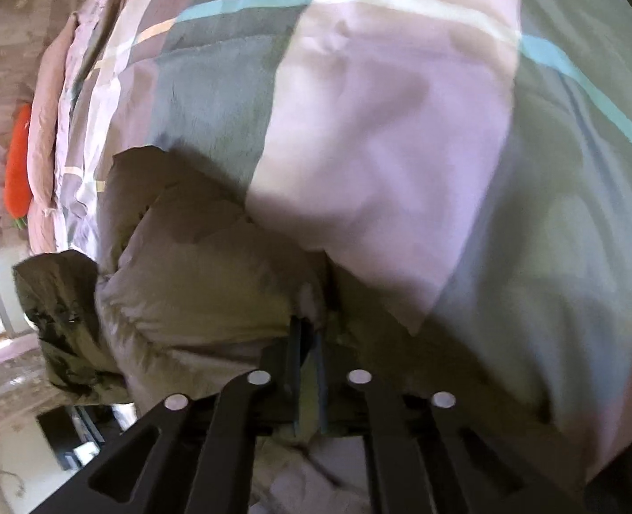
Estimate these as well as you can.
Distance of pixel column 371, row 407 from the lens (inches)? -> 2.4 inches
Is the distance from the camera to pixel column 268, row 257 greater than the distance to pixel column 337, row 416? -> yes
Let me know the depth of pixel column 262, row 243. In inches, please. -> 5.2 inches
